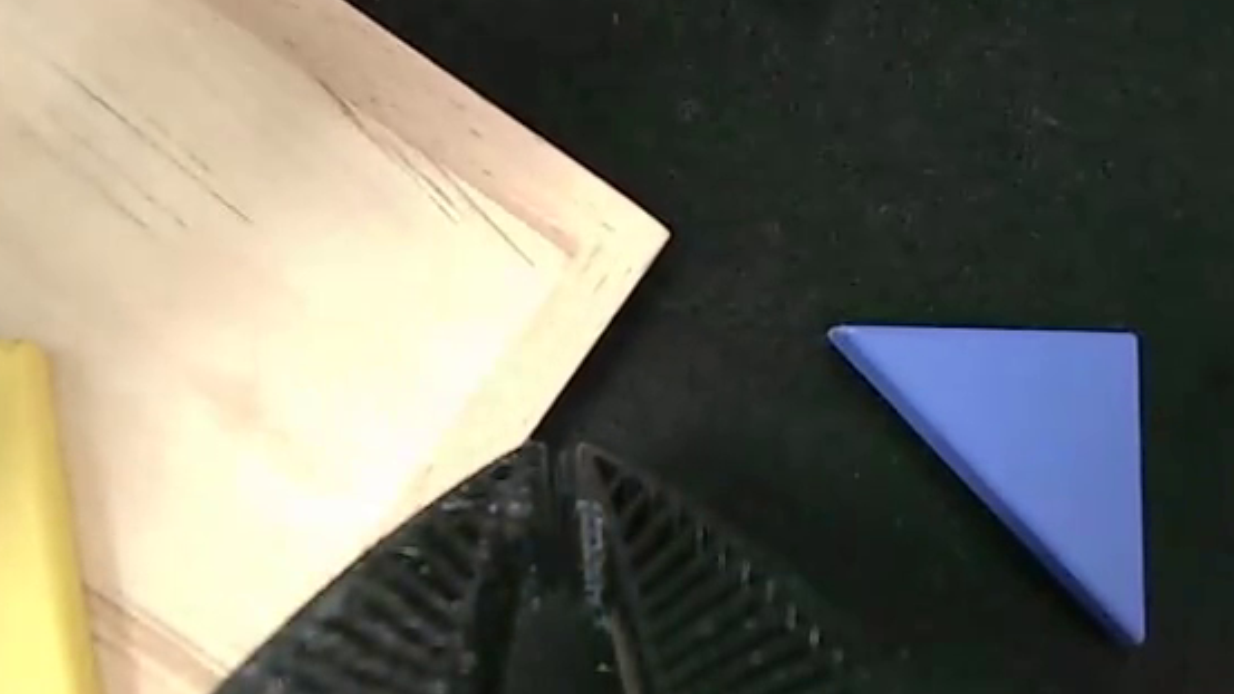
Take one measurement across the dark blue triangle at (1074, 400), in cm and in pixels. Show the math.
Physical size ≈ 3.5 cm
Endpoints: (977, 494), (1138, 339)
Apparent size = √((1138 - 977)² + (494 - 339)²) = 223 px
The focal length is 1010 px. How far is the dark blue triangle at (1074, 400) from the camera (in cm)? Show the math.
Distance = focal length × physical size / apparent size = 1010 × 3.5 / 223 = 15.9 cm
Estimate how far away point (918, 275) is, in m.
0.162
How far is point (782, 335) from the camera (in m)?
0.158
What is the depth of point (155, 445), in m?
0.142
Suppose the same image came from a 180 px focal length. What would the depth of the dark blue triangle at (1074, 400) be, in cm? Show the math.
Distance = focal length × physical size / apparent size = 180 × 3.5 / 223 = 2.8 cm
